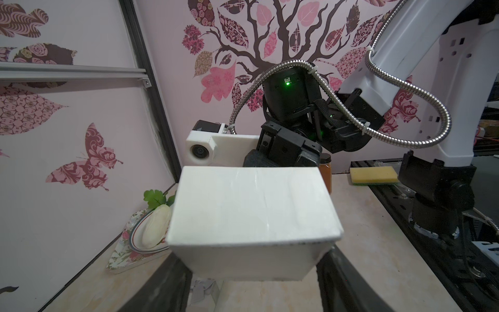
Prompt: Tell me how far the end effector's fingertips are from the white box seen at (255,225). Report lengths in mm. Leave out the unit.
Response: 38

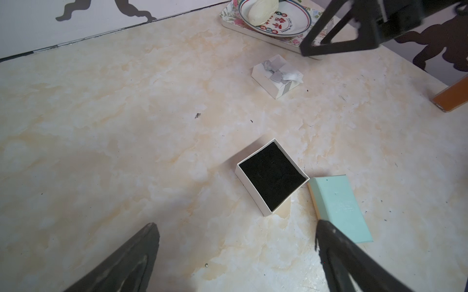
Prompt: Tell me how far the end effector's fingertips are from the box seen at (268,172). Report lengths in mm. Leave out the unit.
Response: 142

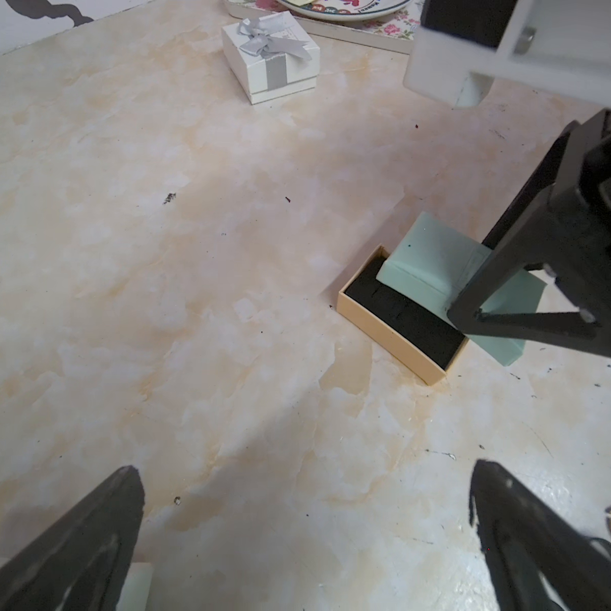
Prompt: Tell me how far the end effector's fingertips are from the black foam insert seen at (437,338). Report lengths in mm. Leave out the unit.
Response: 138

